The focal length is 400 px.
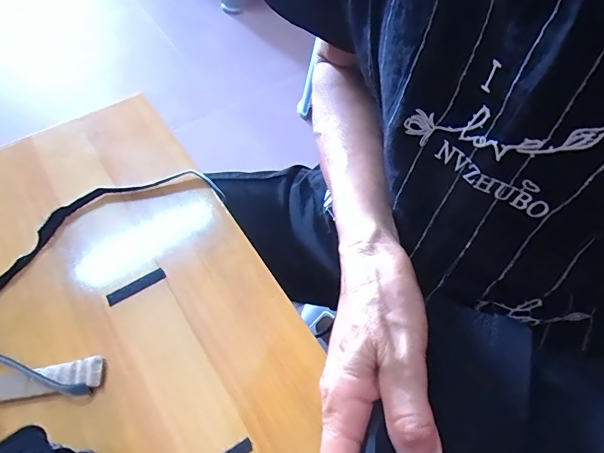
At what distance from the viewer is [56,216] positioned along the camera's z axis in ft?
1.10

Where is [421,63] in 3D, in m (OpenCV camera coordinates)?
(0.061, -0.084, 0.212)

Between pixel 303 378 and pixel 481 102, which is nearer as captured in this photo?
pixel 481 102

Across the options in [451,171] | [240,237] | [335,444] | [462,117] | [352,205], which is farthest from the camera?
[240,237]

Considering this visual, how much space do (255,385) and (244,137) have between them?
5.208 ft

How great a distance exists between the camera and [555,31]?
156mm

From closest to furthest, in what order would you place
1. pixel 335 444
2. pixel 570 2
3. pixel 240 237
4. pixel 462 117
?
pixel 570 2 < pixel 335 444 < pixel 462 117 < pixel 240 237

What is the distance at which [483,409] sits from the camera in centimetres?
20.2

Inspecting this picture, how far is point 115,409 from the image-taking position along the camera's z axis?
273 millimetres

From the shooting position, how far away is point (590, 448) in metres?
0.19

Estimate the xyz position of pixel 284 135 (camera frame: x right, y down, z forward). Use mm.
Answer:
(-86, -429, 1912)

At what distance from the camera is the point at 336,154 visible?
0.30 m

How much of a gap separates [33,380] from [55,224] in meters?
0.13

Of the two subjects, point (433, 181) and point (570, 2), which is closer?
point (570, 2)

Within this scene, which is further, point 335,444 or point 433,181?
point 433,181

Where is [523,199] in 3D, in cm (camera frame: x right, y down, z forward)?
(11.6, -1.4, 21.4)

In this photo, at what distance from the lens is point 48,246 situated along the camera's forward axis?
33.1 cm

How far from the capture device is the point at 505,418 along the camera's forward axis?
0.654 feet

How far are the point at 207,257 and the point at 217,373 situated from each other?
9.6cm

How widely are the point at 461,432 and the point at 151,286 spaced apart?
0.24 meters

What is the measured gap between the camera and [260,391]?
28.1 centimetres

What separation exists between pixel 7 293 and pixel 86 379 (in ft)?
0.35

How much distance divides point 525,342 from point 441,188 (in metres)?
0.10
